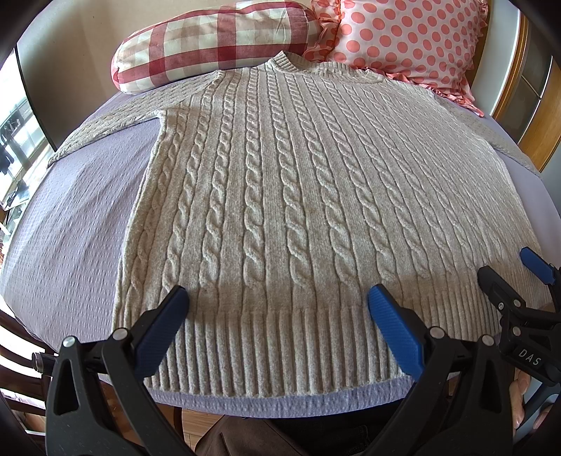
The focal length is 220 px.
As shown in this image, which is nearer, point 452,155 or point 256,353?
point 256,353

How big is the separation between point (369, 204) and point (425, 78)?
481 mm

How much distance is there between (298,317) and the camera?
0.102 meters

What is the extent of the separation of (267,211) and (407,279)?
0.316ft

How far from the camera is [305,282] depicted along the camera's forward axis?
112 millimetres

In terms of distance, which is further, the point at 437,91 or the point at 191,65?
the point at 437,91

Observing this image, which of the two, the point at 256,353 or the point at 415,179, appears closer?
the point at 256,353

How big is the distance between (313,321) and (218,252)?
65 mm

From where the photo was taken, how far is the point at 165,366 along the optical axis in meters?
0.086

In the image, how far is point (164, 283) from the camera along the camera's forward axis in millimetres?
110

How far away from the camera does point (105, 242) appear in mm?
130

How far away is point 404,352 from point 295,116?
21.5 centimetres

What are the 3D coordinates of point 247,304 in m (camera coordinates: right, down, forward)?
(-0.016, 0.038, 0.106)

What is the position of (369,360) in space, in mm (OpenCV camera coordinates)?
(46, 67, 88)

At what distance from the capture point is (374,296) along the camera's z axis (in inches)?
3.91

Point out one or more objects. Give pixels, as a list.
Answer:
- polka-dot pillow [414,39]
- lavender bed cover [70,228]
- cable-knit sweater [281,196]
- checked pillow [210,42]

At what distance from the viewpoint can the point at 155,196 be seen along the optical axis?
0.464ft

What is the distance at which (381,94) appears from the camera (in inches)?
9.88
